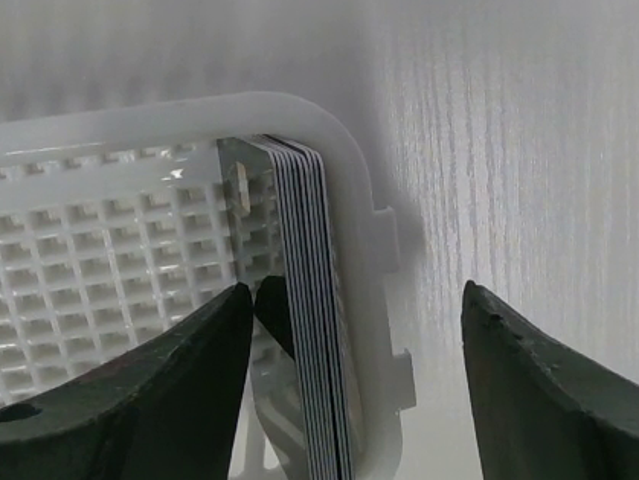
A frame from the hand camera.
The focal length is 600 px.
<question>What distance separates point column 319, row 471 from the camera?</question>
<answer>13 centimeters.</answer>
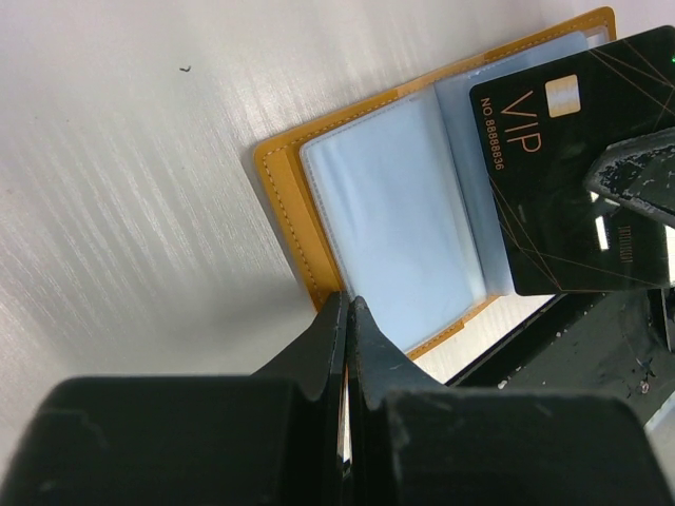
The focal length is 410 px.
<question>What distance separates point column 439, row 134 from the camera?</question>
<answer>15 centimeters.</answer>
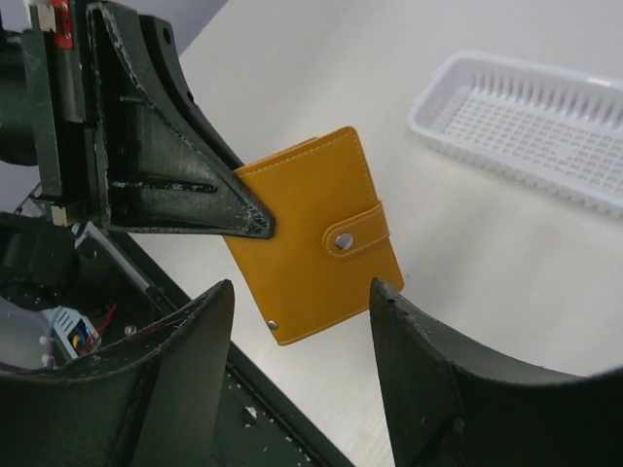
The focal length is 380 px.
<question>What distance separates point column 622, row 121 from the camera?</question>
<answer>33 centimeters.</answer>
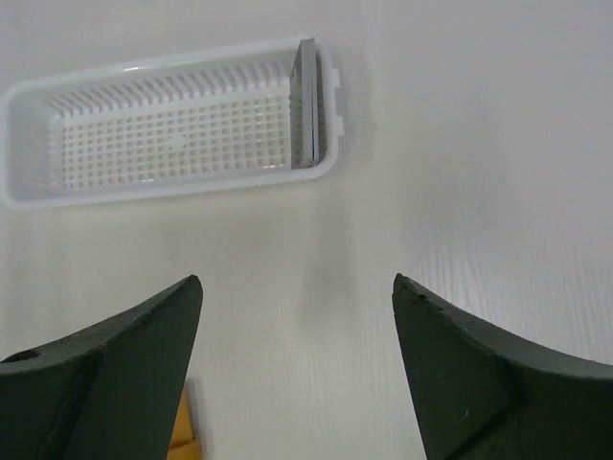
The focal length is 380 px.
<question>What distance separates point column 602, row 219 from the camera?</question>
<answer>27 centimeters.</answer>
